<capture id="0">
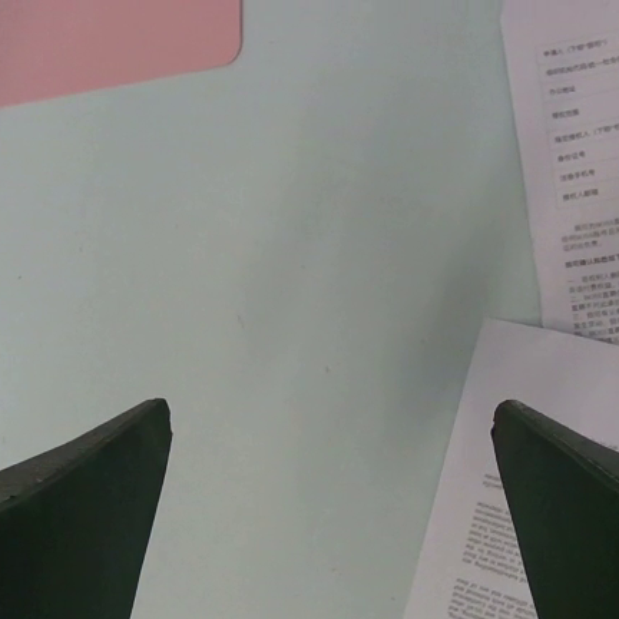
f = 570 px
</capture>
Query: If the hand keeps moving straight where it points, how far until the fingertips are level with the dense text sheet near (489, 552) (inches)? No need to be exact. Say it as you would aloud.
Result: one inch
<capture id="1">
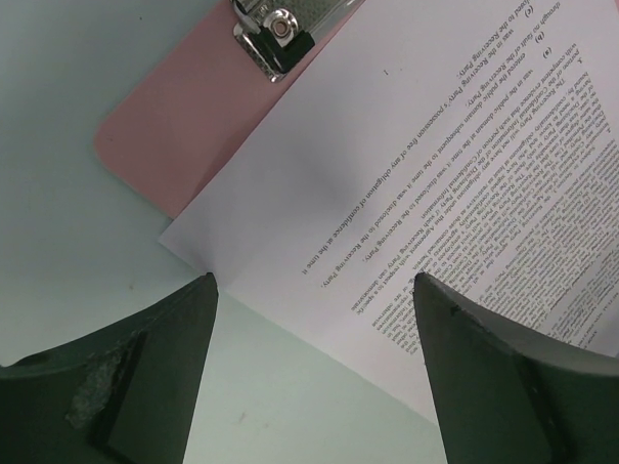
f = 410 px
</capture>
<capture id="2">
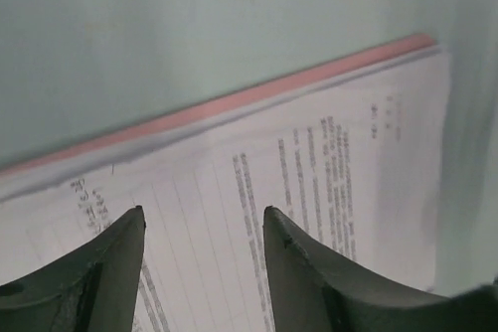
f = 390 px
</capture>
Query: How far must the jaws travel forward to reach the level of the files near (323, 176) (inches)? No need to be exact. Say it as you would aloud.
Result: two inches
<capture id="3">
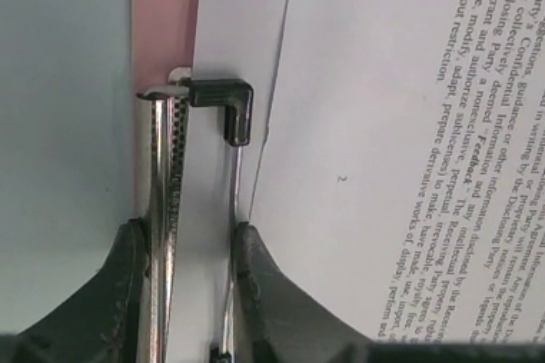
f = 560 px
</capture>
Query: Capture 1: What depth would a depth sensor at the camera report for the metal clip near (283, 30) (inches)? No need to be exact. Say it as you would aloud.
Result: five inches
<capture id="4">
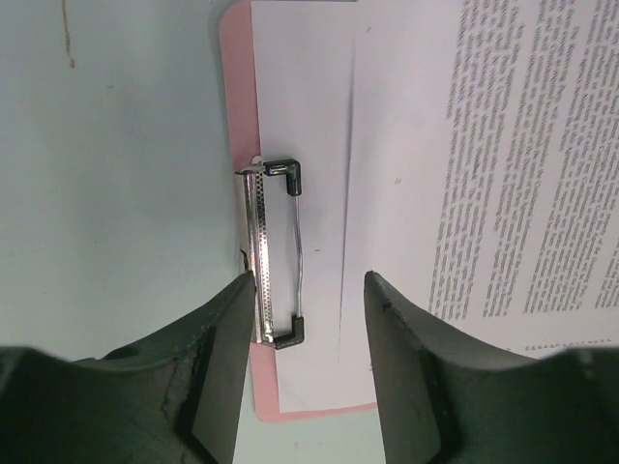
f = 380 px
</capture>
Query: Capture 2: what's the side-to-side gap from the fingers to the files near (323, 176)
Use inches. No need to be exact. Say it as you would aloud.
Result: right: three inches
